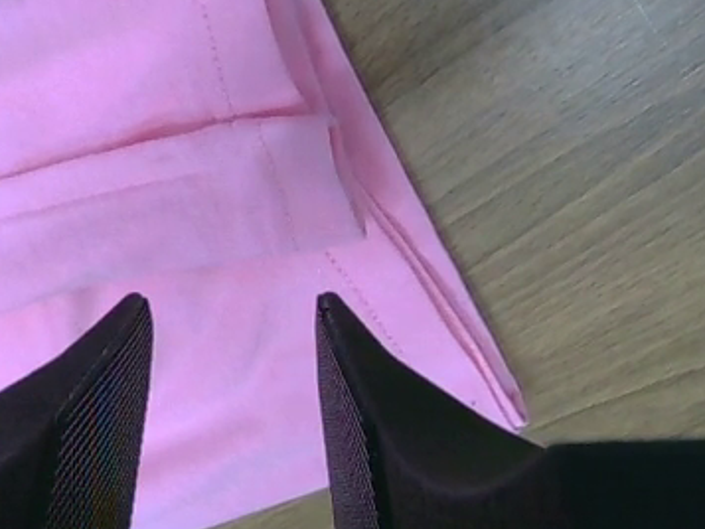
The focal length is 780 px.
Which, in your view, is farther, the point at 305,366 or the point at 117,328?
the point at 305,366

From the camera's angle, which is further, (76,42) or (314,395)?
(314,395)

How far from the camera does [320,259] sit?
0.689 ft

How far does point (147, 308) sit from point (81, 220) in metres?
0.081

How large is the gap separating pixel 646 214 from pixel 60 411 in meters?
0.158

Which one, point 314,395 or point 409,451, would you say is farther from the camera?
point 314,395

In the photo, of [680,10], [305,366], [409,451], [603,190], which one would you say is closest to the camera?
[409,451]

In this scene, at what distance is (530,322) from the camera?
0.719ft

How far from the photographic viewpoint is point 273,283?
0.708 ft

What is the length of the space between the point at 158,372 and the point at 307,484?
0.199 ft

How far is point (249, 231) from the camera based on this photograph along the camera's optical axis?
0.207 meters

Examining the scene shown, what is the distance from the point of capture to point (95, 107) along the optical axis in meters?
0.192

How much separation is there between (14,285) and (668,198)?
17.9 centimetres

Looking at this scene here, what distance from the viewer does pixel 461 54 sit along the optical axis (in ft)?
0.596

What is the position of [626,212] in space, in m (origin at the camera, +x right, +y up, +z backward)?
(0.068, 0.013, -0.201)

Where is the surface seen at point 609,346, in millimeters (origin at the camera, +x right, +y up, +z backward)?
(69, -22, -221)

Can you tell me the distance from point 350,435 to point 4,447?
39 mm

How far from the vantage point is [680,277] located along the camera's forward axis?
210 mm

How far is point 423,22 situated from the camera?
0.178 metres

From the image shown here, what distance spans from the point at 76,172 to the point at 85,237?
2.0 cm

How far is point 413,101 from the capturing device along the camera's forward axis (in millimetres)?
188

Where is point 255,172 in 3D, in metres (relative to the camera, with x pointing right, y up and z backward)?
(-0.025, 0.024, -0.197)

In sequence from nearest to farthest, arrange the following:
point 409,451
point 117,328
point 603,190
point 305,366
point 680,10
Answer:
point 409,451
point 117,328
point 680,10
point 603,190
point 305,366
